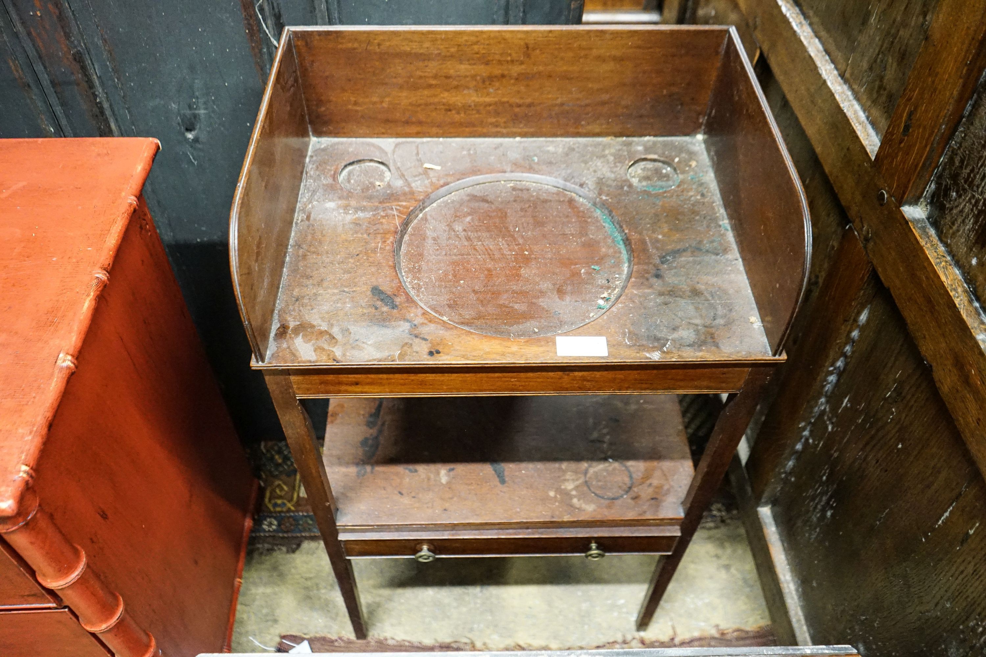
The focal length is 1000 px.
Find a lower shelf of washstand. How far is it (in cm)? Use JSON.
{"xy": [507, 475], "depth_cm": 122.4}
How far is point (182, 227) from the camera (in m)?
1.31
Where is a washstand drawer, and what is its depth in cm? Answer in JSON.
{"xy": [509, 544], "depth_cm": 120.0}
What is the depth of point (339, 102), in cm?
115.0
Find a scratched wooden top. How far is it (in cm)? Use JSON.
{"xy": [512, 255], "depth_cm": 105.7}
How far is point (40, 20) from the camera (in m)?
1.09
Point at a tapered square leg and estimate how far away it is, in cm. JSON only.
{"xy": [316, 487], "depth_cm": 109.0}
